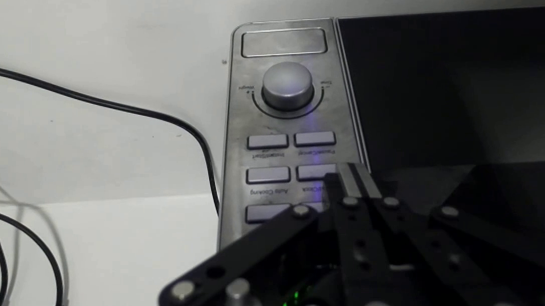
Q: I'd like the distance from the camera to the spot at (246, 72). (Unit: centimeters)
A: 22.8 cm
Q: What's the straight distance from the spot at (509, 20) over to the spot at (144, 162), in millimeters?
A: 405 mm
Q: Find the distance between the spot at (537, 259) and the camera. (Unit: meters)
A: 0.093 m
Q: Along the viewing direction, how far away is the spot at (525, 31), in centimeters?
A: 23.5 cm
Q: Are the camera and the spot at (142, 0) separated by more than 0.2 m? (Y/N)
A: Y
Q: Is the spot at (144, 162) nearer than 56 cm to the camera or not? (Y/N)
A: Y
